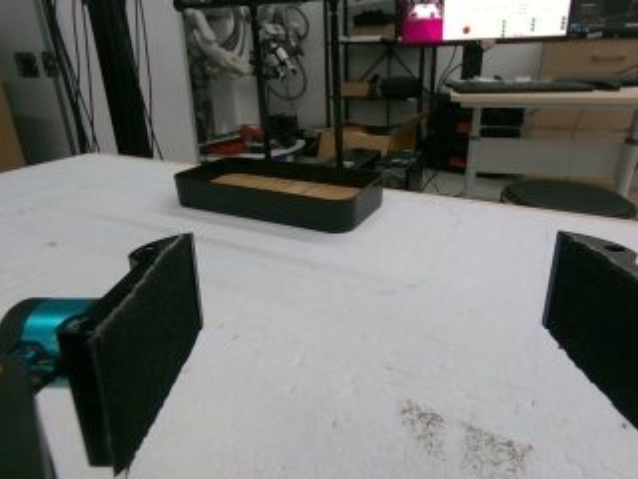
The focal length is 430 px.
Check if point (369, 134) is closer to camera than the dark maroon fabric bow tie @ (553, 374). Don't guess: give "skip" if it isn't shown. skip
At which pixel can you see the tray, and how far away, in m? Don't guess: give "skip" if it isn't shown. (274, 210), 0.4 meters
